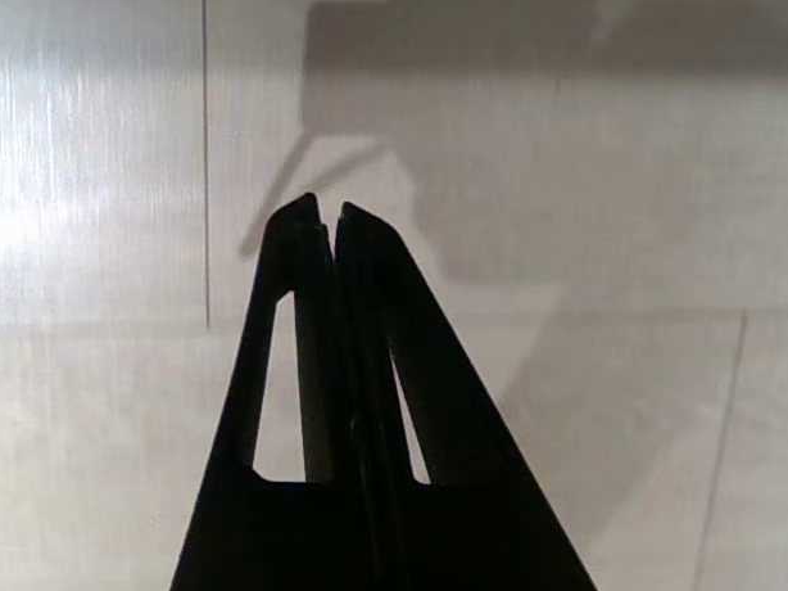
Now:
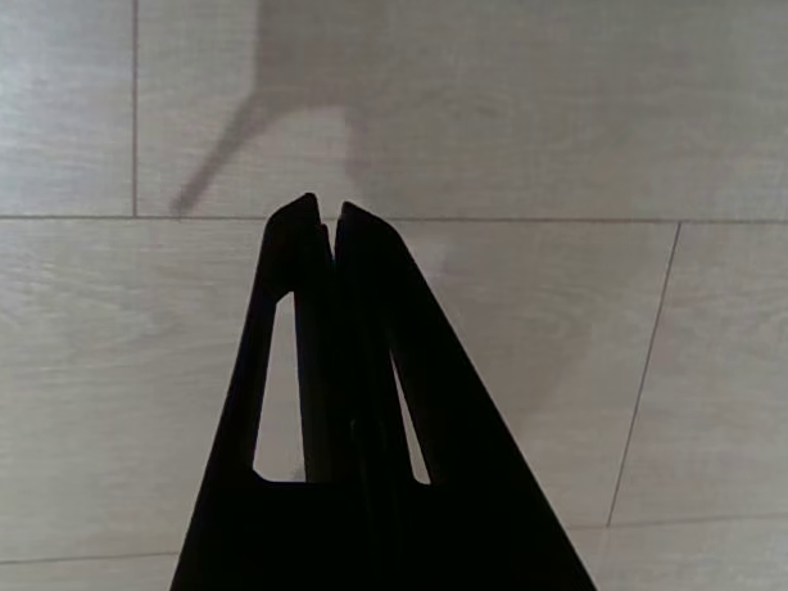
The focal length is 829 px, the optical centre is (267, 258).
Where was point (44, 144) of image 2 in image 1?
[123, 261]
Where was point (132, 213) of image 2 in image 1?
[206, 325]
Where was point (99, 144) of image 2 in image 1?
[174, 260]
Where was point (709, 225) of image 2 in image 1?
[775, 317]
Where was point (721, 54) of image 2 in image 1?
[778, 151]
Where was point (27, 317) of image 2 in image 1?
[108, 422]
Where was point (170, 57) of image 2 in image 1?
[238, 178]
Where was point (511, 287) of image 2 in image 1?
[576, 382]
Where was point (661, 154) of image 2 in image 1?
[722, 250]
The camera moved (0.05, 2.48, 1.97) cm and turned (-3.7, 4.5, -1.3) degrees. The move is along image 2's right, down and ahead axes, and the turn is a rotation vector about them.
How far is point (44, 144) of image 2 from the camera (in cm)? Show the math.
In image 1: (123, 261)
Lens distortion: small
Corrected for the turn = (123, 261) rotated by (3.7, -4.5, 1.3) degrees = (55, 203)
Shift in y = 203 − 144 = 59 px
Pixels from centre = 203 − 258 = -55 px
Depth = (focal length × move down − pixels from centre × move ahead) / shift = (829 × 2.48 − (-55) × 1.97) / 59 = (2055.92 − (-108.35)) / 59 = 2164.27 / 59 = 36.7 cm
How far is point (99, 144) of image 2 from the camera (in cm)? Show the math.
In image 1: (174, 260)
Lens distortion: small
Corrected for the turn = (174, 260) rotated by (3.7, -4.5, 1.3) degrees = (108, 203)
Shift in y = 203 − 144 = 59 px
Pixels from centre = 203 − 258 = -55 px
Depth = (focal length × move down − pixels from centre × move ahead) / shift = (829 × 2.48 − (-55) × 1.97) / 59 = (2055.92 − (-108.35)) / 59 = 2164.27 / 59 = 36.7 cm
